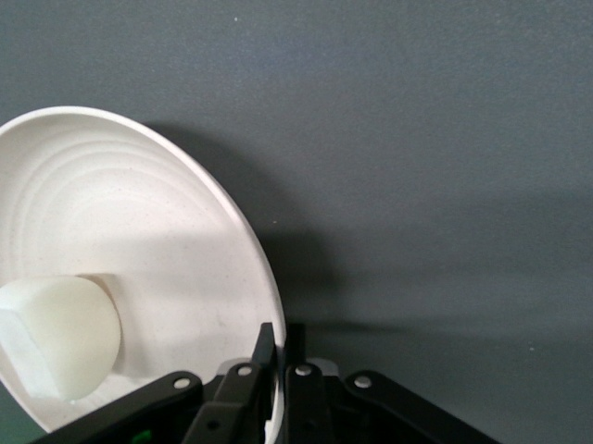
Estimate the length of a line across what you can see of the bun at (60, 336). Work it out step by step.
Physical size: about 5.6 cm
Edges: (60, 276), (60, 400)
Size in pixels = 400 - 276 = 124 px
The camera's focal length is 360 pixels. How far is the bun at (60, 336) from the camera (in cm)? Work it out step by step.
Distance = focal length * physical size / size in pixels = 360 * 5.6 / 124 = 16.3 cm
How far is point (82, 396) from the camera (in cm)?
16.6
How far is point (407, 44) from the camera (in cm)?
13.7
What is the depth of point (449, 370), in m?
0.166
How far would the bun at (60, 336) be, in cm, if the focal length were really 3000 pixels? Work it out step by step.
Distance = focal length * physical size / size in pixels = 3000 * 5.6 / 124 = 135.5 cm
